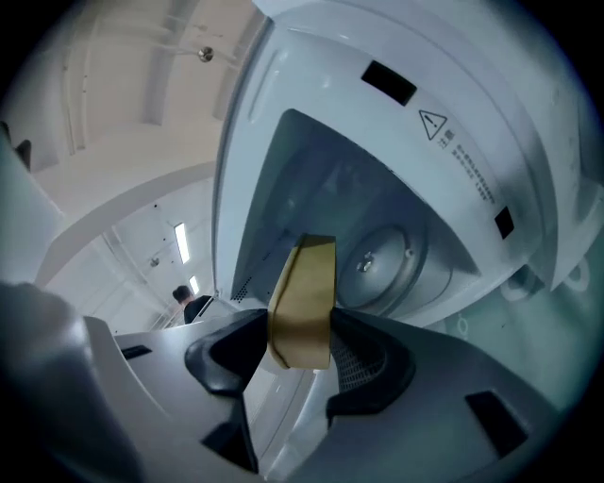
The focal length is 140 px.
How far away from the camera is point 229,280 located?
189 mm

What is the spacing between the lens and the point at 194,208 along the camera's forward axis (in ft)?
11.06

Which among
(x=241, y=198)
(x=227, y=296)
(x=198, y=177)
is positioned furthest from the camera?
(x=198, y=177)

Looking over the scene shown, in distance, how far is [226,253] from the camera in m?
0.15

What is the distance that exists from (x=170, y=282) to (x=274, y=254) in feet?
17.71

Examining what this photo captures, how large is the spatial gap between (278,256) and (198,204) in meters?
4.29

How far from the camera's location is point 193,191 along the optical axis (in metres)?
3.02

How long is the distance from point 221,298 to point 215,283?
0.05 metres

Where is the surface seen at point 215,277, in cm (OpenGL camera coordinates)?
(-13.0, -5.9, -19.6)

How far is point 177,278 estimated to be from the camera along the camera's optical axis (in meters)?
3.88

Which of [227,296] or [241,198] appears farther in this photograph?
[227,296]

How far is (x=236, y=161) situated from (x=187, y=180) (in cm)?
164.8

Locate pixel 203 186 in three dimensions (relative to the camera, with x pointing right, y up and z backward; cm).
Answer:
(-260.2, 142.7, -325.7)

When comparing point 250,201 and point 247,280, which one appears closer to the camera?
point 250,201

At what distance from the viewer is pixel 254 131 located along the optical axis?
7.4cm

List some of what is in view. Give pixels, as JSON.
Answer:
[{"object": "container", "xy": [305, 300]}, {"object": "round turntable", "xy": [383, 260]}]

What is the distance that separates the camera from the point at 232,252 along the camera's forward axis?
0.14 m

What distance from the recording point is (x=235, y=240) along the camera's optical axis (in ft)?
0.43
